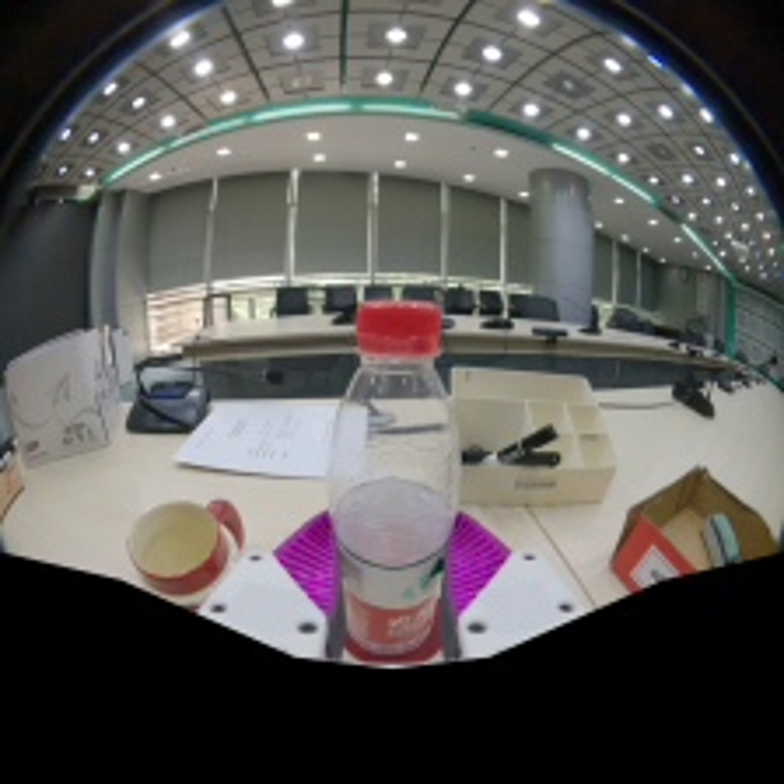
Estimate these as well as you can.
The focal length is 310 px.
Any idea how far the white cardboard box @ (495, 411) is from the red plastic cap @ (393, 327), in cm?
About 31.8cm, straight-line.
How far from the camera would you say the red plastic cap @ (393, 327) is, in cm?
The camera is 10.2cm from the red plastic cap @ (393, 327).
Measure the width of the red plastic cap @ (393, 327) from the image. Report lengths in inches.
Just about 0.7in.
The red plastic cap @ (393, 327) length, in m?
My estimate is 0.028m.
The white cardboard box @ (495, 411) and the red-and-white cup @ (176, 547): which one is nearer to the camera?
The red-and-white cup is nearer the lens.
